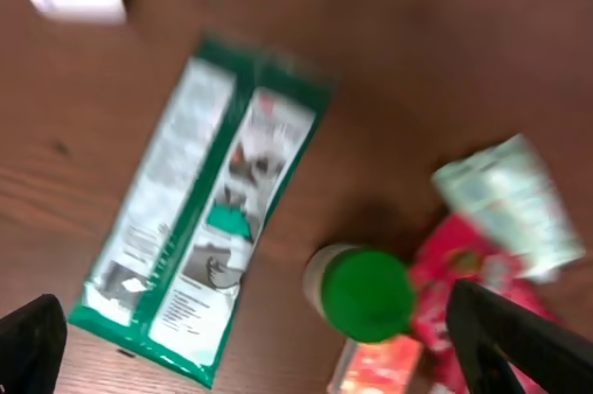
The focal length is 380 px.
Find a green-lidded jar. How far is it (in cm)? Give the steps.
Pixel: (360, 294)
Opposite edges: (304, 280), (413, 307)
Apparent span = √((413 − 304)² + (307 − 280)²) = 112 px
Real span ≈ 8.7 cm
Depth = focal length × real span ÷ apparent span = 380 × 8.7 ÷ 112 = 29.5 cm
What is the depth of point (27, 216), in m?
0.348
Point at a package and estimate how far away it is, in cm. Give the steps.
Pixel: (245, 107)
Opposite edges: (138, 355), (267, 58)
Apparent span = √((267 − 138)² + (355 − 58)²) = 324 px
Real span ≈ 30.0 cm
Depth = focal length × real span ÷ apparent span = 380 × 30.0 ÷ 324 = 35.2 cm
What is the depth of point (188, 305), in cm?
32.0
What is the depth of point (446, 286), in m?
0.325
